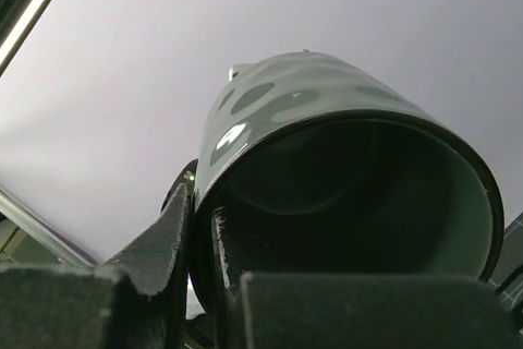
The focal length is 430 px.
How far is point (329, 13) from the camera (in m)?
0.777
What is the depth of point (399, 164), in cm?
17.5
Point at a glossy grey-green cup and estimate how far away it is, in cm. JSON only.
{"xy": [351, 182], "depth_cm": 19.4}
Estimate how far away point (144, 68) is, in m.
0.796
